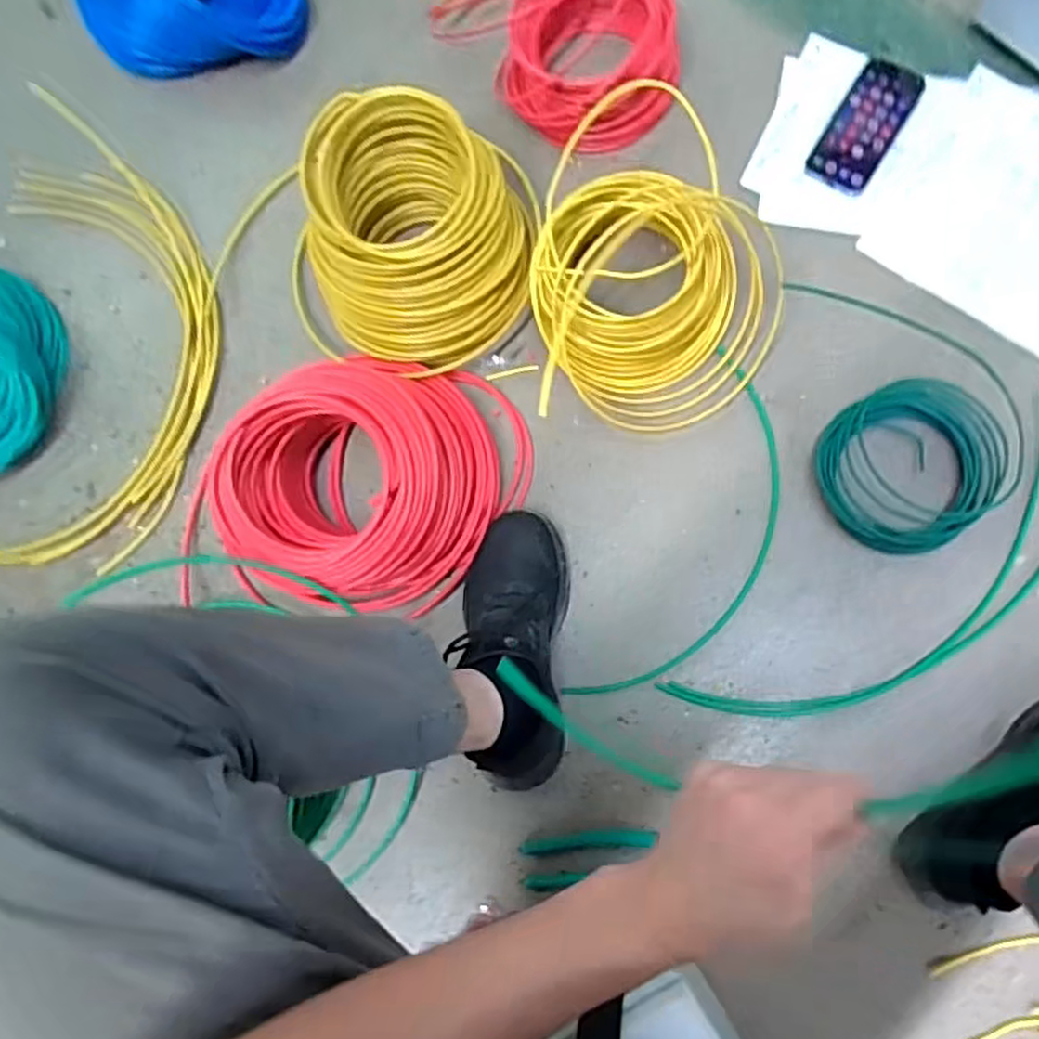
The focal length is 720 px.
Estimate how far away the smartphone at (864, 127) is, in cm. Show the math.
Edges: (903, 66), (828, 187)
True span across the line of sight ~ 16.2 cm
Span in the image = sqrt((903 - 828)**2 + (187 - 66)**2) = 142 px
Distance from the camera = focal length * true span / span in the image = 720 * 16.2 / 142 = 82.1 cm
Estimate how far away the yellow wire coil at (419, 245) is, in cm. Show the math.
Edges: (417, 88), (419, 365)
True span across the line of sight ~ 29.3 cm
Span in the image = sqrt((419 - 417)**2 + (365 - 88)**2) = 277 px
Distance from the camera = focal length * true span / span in the image = 720 * 29.3 / 277 = 76.2 cm
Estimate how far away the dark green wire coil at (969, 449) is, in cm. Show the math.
Edges: (812, 463), (1011, 464)
True span across the line of sight ~ 20.8 cm
Span in the image = sqrt((1011 - 812)**2 + (464 - 463)**2) = 199 px
Distance from the camera = focal length * true span / span in the image = 720 * 20.8 / 199 = 75.3 cm
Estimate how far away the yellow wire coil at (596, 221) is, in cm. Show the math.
Edges: (656, 80), (656, 433)
True span across the line of sight ~ 36.2 cm
Span in the image = 433 - 80 = 353 px
Distance from the camera = focal length * true span / span in the image = 720 * 36.2 / 353 = 73.8 cm
